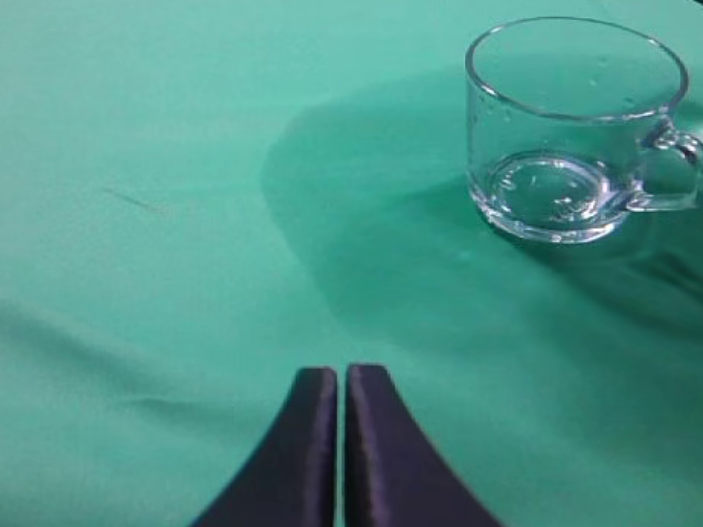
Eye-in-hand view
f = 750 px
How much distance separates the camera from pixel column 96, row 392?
0.286 m
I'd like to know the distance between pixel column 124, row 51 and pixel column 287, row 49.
0.107 m
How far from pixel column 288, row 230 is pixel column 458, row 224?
0.080 m
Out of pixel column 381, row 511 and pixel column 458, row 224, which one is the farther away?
Pixel column 458, row 224
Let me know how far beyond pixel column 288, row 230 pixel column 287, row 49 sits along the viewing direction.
0.132 m
